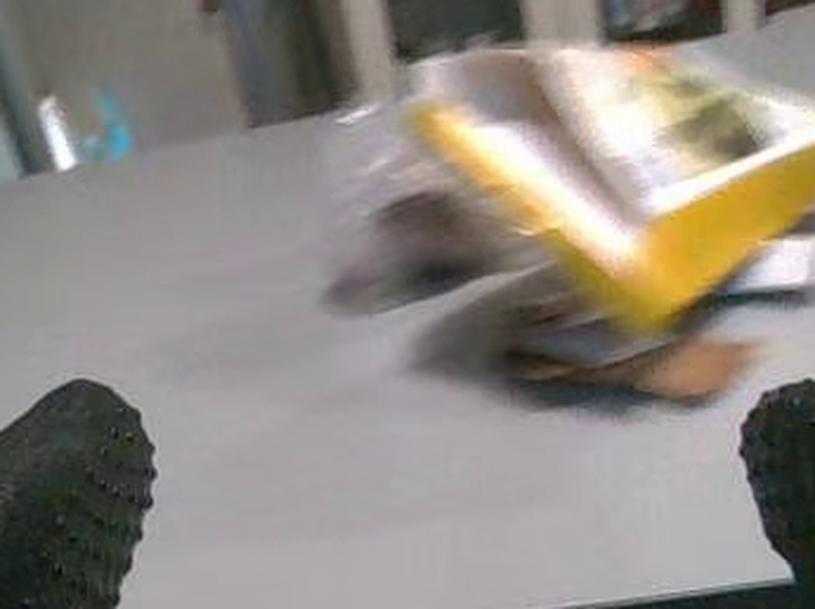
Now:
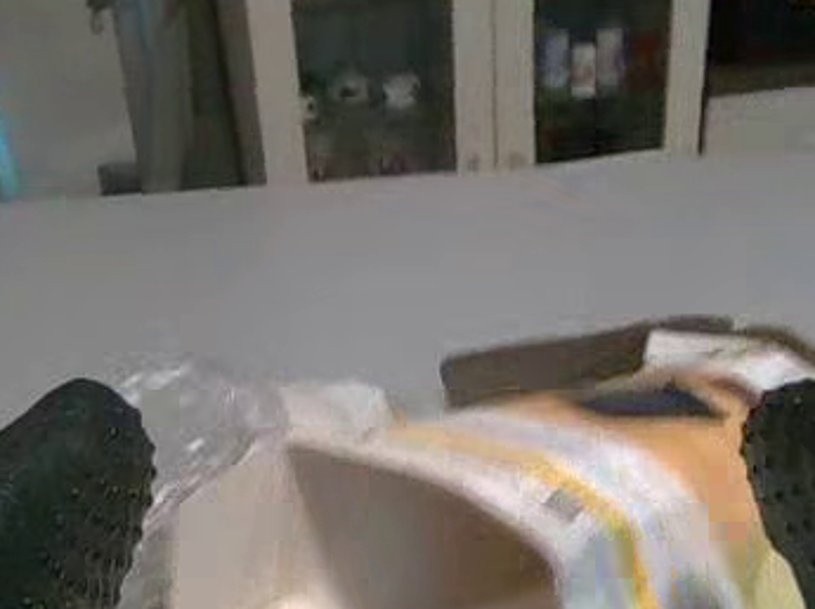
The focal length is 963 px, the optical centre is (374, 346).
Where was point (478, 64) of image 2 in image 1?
[548, 12]
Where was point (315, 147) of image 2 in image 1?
hidden
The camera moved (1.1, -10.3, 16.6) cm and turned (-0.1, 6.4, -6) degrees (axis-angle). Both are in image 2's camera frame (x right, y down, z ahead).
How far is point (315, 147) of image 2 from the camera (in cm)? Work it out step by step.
Match in image 1: hidden, so can't triangulate
Estimated depth ~ 128.9 cm
